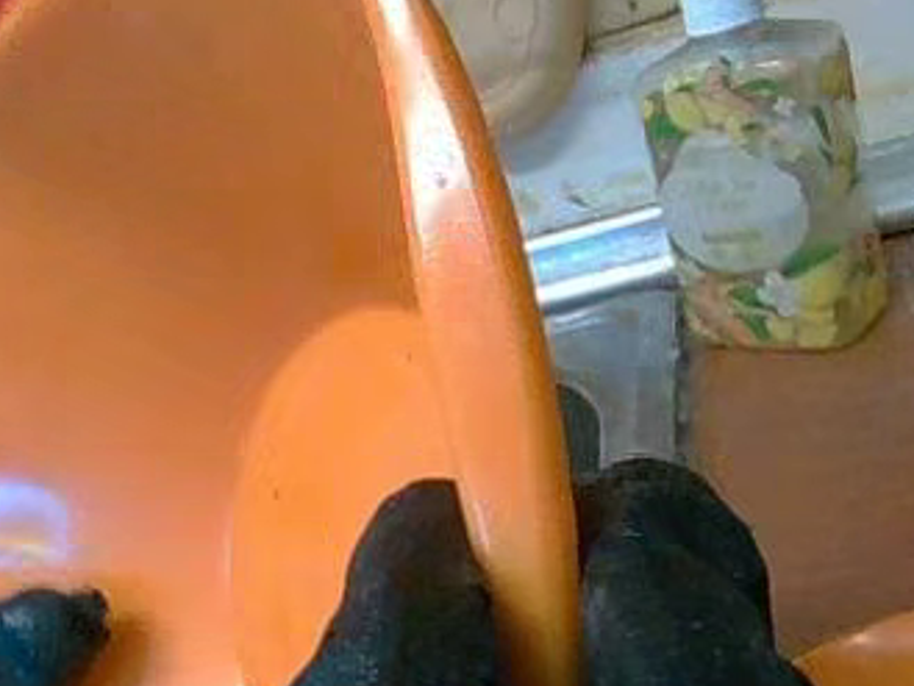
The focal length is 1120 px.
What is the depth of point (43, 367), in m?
0.23
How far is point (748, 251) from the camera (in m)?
0.44
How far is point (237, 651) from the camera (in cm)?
22.2
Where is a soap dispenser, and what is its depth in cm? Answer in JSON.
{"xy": [757, 204], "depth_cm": 43.1}
